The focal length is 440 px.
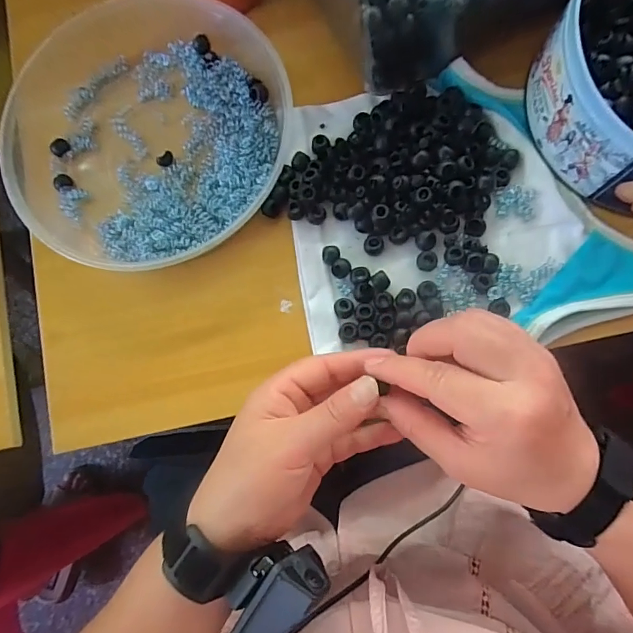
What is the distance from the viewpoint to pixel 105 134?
392 millimetres

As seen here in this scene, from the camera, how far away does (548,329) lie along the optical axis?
0.321 metres

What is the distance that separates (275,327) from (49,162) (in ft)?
0.782

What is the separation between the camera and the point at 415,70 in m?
0.369

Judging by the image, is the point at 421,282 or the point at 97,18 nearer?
the point at 421,282

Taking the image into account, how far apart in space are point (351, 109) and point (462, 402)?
26.5 cm

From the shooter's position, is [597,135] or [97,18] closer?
[597,135]

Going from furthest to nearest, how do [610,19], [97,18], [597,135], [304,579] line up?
[97,18] > [610,19] > [597,135] > [304,579]

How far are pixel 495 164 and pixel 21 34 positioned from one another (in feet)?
1.454

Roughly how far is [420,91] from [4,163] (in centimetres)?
33.2

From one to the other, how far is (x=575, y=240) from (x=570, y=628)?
29.0 centimetres

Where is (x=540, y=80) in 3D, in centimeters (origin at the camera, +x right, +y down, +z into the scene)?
(16.7, -17.6, 34.0)

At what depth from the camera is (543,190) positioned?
348 mm

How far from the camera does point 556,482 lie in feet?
0.766

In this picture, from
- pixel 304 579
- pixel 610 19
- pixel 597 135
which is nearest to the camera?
pixel 304 579

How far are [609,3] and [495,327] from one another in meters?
0.275

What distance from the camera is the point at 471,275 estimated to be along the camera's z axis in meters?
0.339

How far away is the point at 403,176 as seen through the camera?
34.0 cm

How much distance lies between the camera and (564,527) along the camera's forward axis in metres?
0.246

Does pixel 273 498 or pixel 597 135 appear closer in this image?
pixel 273 498

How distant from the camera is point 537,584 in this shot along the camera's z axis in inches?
12.60

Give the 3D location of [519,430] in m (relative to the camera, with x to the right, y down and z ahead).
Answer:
(0.099, 0.056, 0.213)

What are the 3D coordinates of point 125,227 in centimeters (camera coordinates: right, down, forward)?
(-15.3, -7.1, 36.1)
